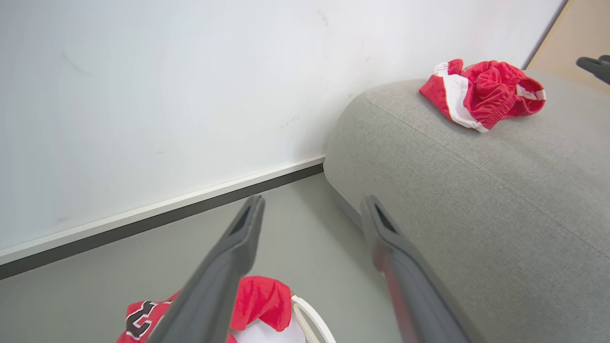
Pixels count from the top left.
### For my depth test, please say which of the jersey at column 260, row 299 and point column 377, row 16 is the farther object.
point column 377, row 16

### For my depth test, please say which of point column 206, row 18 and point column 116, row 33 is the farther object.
point column 206, row 18

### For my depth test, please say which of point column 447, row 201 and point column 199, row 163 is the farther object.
point column 199, row 163

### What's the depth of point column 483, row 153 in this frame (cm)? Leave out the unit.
34.8

